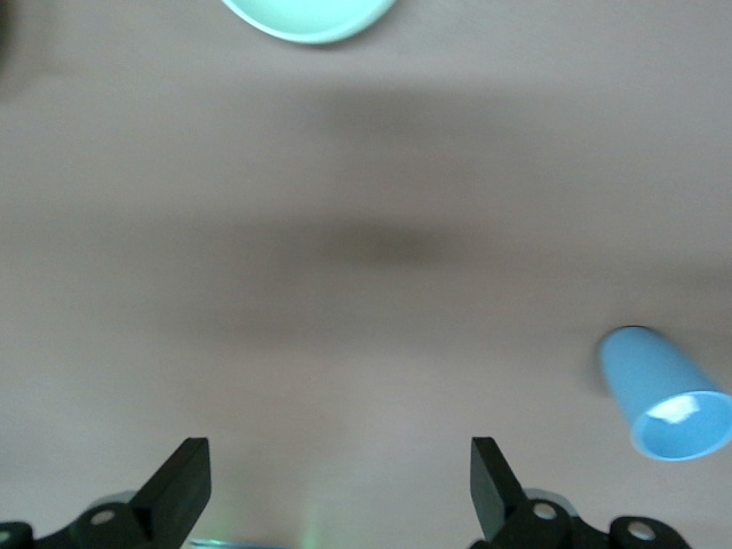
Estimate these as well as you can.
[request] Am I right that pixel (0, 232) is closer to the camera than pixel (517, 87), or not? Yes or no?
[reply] No.
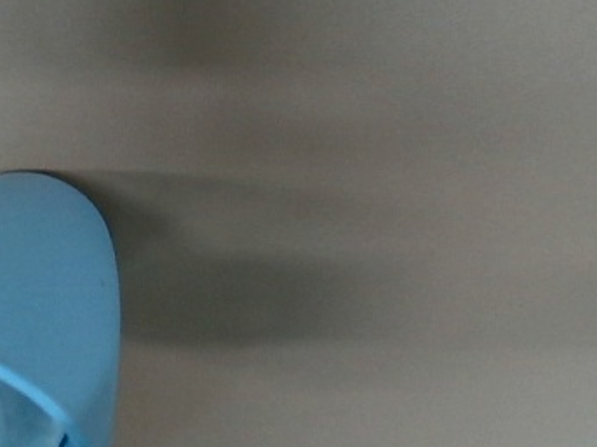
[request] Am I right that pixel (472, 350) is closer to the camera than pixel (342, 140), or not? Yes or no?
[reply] No.
